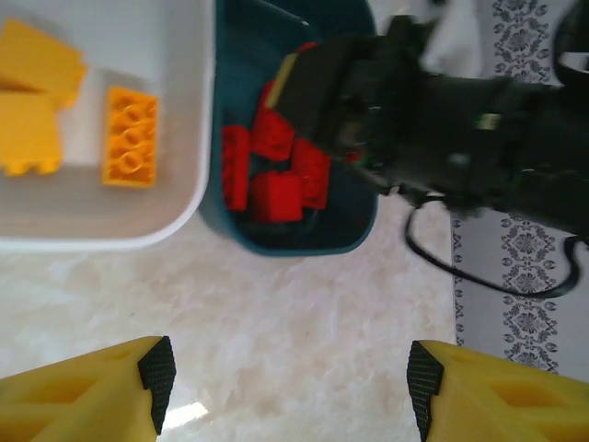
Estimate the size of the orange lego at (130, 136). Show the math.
Actual size ≈ 6.5 cm
Edges: (128, 186), (133, 91)
Apparent size = √((133 − 128)² + (186 − 91)²) = 95 px
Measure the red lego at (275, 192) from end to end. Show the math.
Actual size ≈ 4.3 cm
Edges: (274, 171), (277, 222)
Apparent size = √((277 − 274)² + (222 − 171)²) = 51 px
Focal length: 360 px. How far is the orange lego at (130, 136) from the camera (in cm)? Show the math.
Depth = focal length × actual size / apparent size = 360 × 6.5 / 95 = 24.6 cm
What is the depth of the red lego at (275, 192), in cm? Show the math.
Depth = focal length × actual size / apparent size = 360 × 4.3 / 51 = 30.4 cm
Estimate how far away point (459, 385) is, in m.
0.068
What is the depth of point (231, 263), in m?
0.316
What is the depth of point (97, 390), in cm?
6.4
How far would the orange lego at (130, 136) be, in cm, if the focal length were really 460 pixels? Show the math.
Depth = focal length × actual size / apparent size = 460 × 6.5 / 95 = 31.5 cm
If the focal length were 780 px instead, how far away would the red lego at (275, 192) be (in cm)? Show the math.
Depth = focal length × actual size / apparent size = 780 × 4.3 / 51 = 65.8 cm
